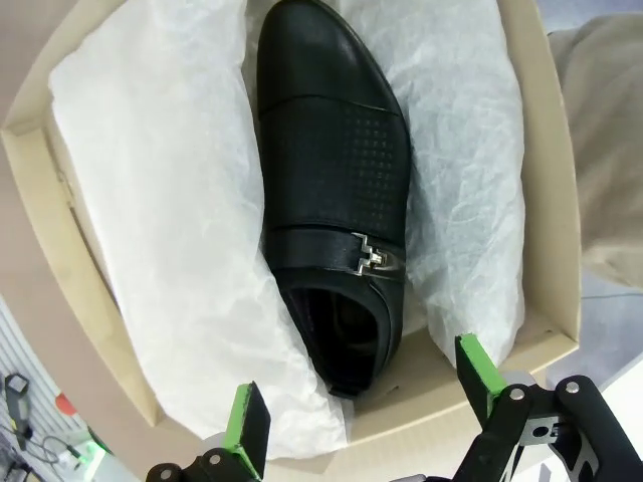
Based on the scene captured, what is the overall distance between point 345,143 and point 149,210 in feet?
0.43

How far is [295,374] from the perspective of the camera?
223mm

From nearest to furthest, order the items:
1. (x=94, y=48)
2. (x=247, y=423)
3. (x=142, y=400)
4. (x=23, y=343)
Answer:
(x=247, y=423) → (x=94, y=48) → (x=142, y=400) → (x=23, y=343)

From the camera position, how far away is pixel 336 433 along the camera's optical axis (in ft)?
0.80

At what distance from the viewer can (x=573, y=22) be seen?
1.02m

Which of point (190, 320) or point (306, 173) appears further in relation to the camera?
point (190, 320)

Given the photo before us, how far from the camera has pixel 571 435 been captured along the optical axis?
3.28 inches

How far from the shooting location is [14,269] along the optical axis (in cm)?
30.9

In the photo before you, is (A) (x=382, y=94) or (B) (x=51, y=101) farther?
(B) (x=51, y=101)

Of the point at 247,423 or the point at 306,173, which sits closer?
the point at 247,423

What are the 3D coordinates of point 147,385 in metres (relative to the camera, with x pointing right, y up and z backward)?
(-0.197, -0.154, -0.354)

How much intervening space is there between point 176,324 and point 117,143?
0.14 m

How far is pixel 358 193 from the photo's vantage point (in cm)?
21.1

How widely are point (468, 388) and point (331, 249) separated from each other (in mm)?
114

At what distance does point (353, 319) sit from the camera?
247 mm

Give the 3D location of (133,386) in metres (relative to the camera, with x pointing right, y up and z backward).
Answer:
(-0.202, -0.147, -0.330)

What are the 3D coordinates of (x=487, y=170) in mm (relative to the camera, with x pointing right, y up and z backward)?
(103, 49, -211)

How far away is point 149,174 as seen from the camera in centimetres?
20.7

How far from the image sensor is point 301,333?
0.23 meters

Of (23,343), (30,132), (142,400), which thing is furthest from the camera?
(23,343)

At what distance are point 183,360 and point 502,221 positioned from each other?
0.820 ft

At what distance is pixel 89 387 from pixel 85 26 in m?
0.40

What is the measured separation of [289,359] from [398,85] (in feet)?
0.60
